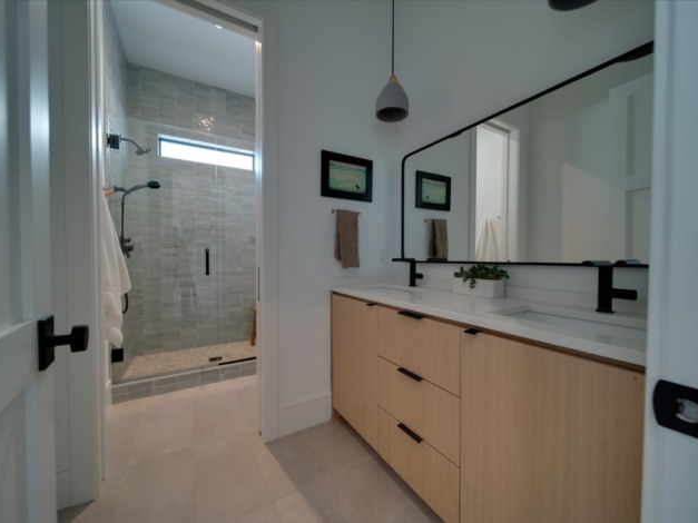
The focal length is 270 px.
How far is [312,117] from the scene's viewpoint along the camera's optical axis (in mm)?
1696

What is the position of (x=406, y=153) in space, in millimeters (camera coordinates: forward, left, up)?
(1954, -428, 801)

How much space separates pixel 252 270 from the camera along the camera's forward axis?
3310 millimetres

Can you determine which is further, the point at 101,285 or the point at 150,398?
the point at 150,398

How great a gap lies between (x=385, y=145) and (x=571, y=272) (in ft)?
4.73

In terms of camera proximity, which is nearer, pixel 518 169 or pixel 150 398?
pixel 518 169

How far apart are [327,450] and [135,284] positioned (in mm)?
2488

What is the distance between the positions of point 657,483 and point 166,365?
3.11m

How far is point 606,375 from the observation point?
23.7 inches

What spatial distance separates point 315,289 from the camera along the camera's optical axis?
1.73 m

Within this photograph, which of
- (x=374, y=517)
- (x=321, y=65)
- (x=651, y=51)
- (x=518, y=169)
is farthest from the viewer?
(x=321, y=65)

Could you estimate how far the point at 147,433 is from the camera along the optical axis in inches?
64.0

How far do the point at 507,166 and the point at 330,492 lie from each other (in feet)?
6.00

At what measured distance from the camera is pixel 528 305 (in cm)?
114

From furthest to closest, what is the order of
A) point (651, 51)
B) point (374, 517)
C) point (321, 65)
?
1. point (321, 65)
2. point (374, 517)
3. point (651, 51)

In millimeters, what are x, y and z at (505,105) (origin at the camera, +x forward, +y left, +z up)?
(1369, -815, 812)

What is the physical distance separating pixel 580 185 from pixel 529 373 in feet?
2.85

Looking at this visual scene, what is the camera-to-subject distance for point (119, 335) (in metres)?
1.42

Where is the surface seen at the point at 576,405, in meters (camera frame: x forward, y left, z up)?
(0.65, -0.56, -0.35)

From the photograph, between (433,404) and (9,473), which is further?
(433,404)

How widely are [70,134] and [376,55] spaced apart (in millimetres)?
1879

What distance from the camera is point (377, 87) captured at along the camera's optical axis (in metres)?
1.95

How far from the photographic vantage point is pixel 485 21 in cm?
144
